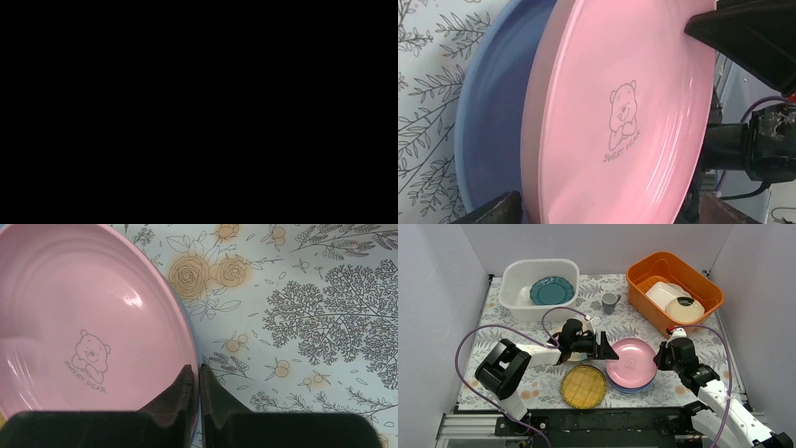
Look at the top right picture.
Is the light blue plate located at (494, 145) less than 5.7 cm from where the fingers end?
Nope

